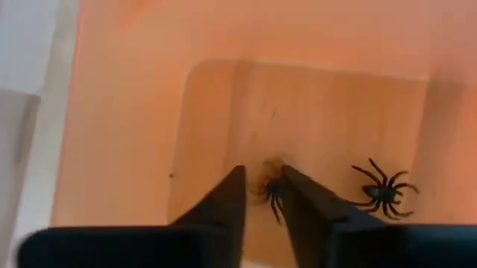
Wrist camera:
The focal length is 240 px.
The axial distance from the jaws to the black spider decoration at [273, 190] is 16 mm.
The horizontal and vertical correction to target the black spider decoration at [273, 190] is 6 mm right and 19 mm down.
